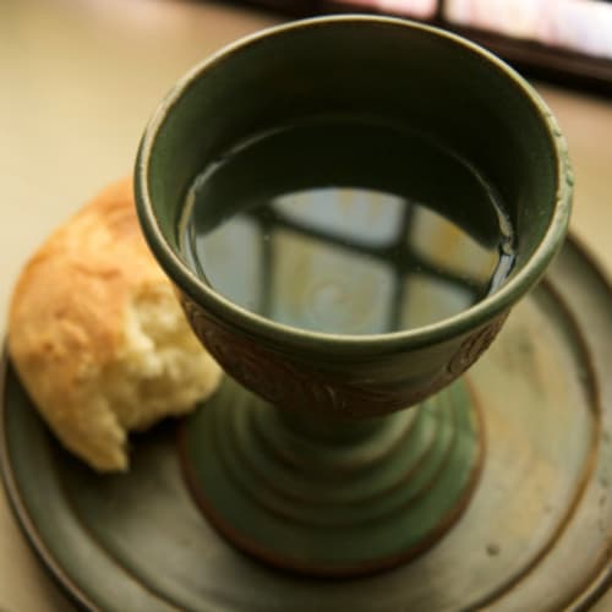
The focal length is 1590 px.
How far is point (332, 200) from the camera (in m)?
0.43
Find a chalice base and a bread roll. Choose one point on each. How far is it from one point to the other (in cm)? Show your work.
Chalice base: pixel (332, 479), depth ≈ 45.1 cm
Bread roll: pixel (104, 334), depth ≈ 44.3 cm
Gap across the image ≈ 7.6 cm
Depth gap = 45.1 − 44.3 = 0.8 cm
Total distance = √(gap across the image² + depth gap²) = √(7.6² + 0.8²) = 7.6 cm
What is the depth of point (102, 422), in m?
0.45
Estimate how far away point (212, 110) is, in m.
0.41
